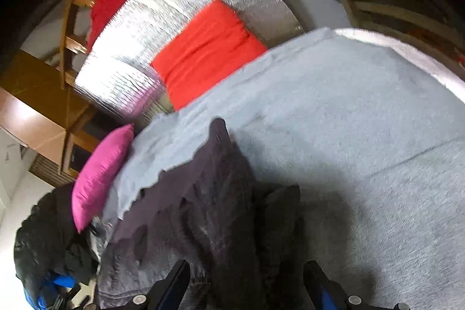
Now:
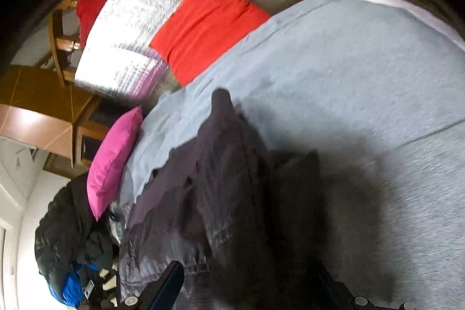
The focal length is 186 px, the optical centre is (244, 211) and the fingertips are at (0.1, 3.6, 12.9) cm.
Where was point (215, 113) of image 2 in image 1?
[215, 139]
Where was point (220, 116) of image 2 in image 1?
[219, 142]
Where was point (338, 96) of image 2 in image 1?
[321, 133]
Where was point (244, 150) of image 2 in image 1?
[242, 173]
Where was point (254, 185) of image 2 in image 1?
[248, 206]
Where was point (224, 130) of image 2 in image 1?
[224, 154]
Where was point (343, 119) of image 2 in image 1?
[324, 153]
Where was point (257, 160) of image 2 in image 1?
[251, 185]
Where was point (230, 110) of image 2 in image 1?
[226, 137]
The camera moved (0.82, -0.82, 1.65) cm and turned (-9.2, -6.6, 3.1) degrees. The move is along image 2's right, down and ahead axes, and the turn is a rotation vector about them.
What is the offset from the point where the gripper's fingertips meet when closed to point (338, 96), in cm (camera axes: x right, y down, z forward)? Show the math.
Match in image 1: (321, 133)
Lens distortion: too large to triangulate
Depth by eye ≈ 11.6 cm
Right of the camera ≈ 7.7 cm
Down from the camera ≈ -9.3 cm
Offset = (right, down, depth) − fingertips = (7.7, -9.3, 11.6) − (0.1, 3.6, 12.9) = (7.6, -12.9, -1.3) cm
Is that point where the fingertips would close? no
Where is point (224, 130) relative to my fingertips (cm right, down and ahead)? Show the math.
Match in image 1: (224, 154)
Lens distortion: too large to triangulate
Depth by eye ≈ 14.0 cm
Right of the camera ≈ -1.6 cm
Down from the camera ≈ -6.5 cm
Offset = (right, down, depth) − fingertips = (-1.6, -6.5, 14.0) − (0.1, 3.6, 12.9) = (-1.7, -10.1, 1.1) cm
Is that point where the fingertips would close? no
